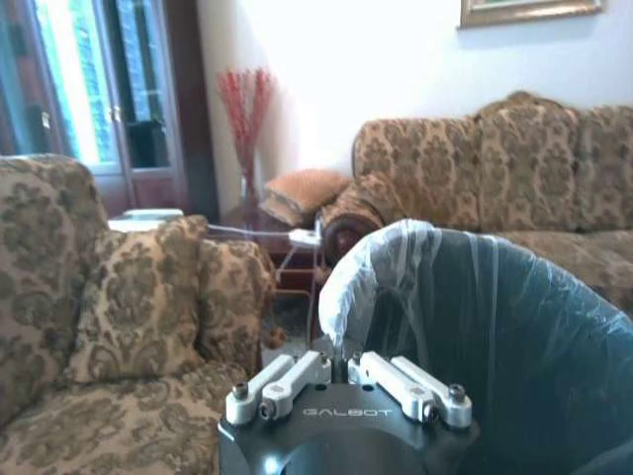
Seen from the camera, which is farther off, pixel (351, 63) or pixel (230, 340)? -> pixel (351, 63)
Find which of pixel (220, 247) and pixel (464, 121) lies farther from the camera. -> pixel (464, 121)
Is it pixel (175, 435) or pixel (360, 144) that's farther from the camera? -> pixel (360, 144)
